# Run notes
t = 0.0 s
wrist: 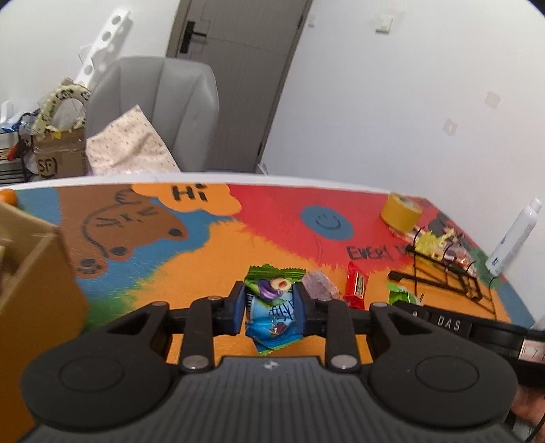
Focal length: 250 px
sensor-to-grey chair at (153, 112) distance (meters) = 0.751
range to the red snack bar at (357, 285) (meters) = 0.271
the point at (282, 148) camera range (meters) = 1.692
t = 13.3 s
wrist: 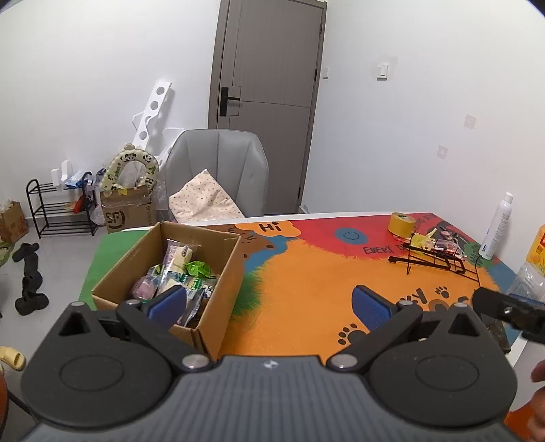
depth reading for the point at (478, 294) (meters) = 0.454
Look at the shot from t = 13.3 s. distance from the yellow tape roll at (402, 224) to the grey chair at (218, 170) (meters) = 0.821
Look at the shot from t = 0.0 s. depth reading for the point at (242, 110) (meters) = 1.691
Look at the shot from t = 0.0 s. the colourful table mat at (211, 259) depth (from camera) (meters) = 0.271
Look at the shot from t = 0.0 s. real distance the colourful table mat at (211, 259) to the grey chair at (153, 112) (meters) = 0.732
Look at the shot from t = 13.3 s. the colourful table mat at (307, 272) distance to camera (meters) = 0.505
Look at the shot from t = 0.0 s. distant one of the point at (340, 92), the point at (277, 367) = point at (340, 92)
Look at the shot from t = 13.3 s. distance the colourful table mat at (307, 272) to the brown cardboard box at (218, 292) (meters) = 0.249
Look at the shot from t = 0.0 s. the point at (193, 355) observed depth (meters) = 0.063
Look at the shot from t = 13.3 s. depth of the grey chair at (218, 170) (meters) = 1.139
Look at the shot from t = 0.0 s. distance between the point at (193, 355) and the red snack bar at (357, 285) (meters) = 0.242
